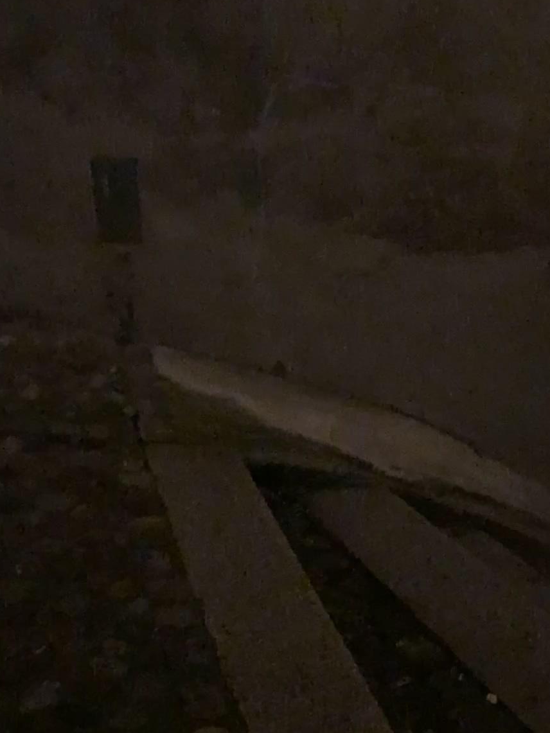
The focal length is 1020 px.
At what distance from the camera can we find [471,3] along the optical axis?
3201 mm

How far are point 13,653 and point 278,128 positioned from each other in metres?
2.03

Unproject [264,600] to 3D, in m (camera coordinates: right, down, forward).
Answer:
(-0.02, 0.54, 2.37)

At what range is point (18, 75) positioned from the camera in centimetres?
352

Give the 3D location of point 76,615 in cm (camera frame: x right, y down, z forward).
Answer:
(-43, 54, 222)

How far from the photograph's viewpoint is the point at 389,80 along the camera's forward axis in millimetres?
3331

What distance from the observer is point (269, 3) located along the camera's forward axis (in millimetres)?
3309

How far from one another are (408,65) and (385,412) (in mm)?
1221

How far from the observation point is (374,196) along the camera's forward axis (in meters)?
3.48

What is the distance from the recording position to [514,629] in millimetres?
2466

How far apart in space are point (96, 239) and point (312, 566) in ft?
5.16

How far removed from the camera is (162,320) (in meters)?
3.78

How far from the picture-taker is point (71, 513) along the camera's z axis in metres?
2.65

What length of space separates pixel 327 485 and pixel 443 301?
2.66 feet

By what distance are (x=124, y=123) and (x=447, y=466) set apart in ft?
5.34

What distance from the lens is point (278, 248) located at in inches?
142

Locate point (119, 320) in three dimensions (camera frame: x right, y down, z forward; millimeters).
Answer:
(-570, -166, 3782)
